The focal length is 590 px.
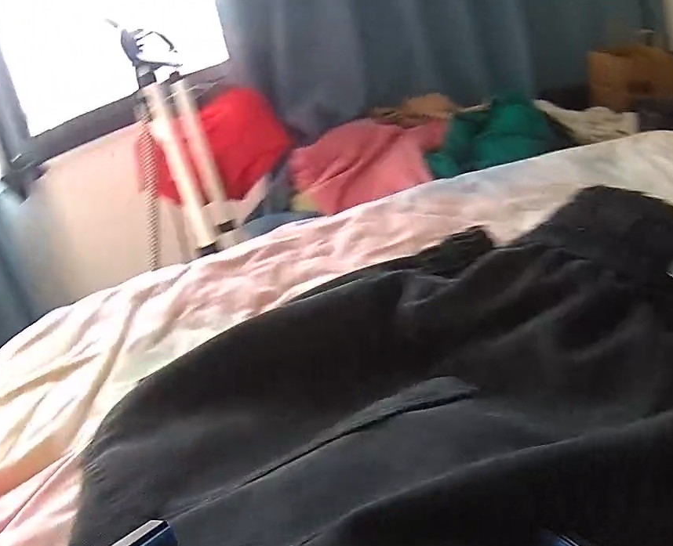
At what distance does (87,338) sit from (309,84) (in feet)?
4.314

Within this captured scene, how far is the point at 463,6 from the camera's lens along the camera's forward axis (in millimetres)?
1739

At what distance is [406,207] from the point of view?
701mm

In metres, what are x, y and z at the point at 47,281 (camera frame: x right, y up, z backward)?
(-0.928, 0.007, -1.759)

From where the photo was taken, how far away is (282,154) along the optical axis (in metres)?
1.610

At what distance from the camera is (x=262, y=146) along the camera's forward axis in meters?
1.435

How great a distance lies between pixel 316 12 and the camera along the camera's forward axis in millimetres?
1660

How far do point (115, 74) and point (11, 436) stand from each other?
159.9cm

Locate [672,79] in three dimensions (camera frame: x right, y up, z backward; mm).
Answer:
(1060, 683, -1634)

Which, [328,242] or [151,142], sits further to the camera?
[151,142]

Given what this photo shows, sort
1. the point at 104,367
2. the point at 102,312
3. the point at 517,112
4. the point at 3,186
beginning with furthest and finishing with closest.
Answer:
the point at 3,186, the point at 517,112, the point at 102,312, the point at 104,367

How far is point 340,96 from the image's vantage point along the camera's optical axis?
1.708 metres

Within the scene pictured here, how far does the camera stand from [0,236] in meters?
1.617

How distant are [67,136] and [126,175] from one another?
0.806 feet

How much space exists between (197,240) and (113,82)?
0.824 metres

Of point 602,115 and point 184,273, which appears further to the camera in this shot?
point 602,115

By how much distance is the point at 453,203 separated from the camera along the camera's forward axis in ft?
2.253
